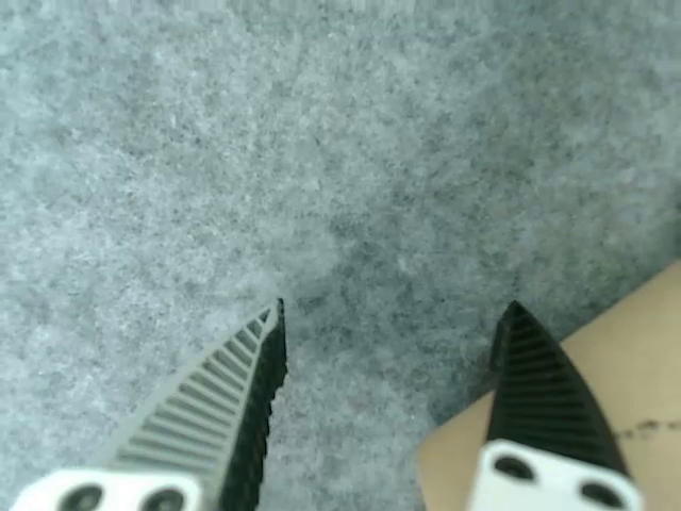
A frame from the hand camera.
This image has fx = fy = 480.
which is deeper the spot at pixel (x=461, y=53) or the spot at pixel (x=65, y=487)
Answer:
the spot at pixel (x=461, y=53)
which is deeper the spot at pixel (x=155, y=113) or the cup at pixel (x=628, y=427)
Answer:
the spot at pixel (x=155, y=113)
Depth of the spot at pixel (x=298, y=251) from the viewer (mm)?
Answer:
154 millimeters
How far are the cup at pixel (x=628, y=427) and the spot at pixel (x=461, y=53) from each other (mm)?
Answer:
104 millimeters
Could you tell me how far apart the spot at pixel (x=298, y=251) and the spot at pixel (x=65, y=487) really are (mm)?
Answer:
94 millimeters
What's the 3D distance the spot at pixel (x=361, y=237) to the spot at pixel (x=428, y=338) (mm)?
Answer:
40 millimeters
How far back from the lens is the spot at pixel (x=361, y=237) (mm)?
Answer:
152 millimeters
